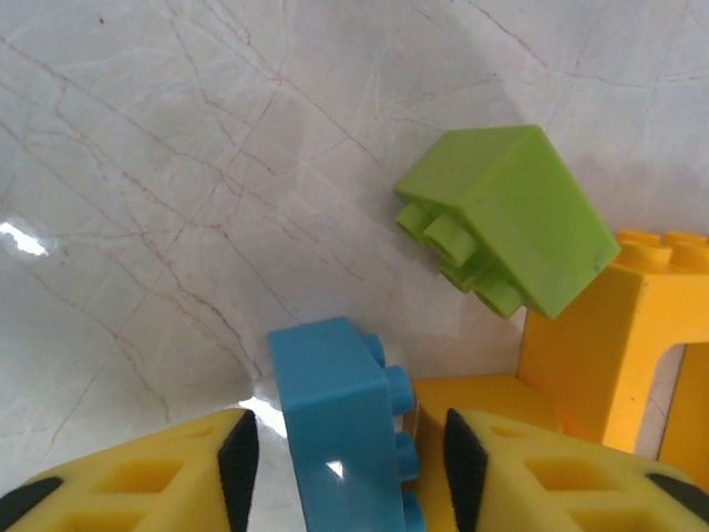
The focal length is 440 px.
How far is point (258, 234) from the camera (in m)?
0.09
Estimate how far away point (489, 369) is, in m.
0.12
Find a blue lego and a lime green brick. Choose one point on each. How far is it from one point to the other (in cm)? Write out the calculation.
Blue lego: at (340, 398), depth ≈ 7.4 cm
Lime green brick: at (493, 198), depth ≈ 7.2 cm
Difference across the image ≈ 4.2 cm
Depth difference = 7.4 - 7.2 = 0.2 cm
Distance = √(difference across the image² + depth difference²) = √(4.2² + 0.2²) = 4.2 cm
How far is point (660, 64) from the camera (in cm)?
10.9
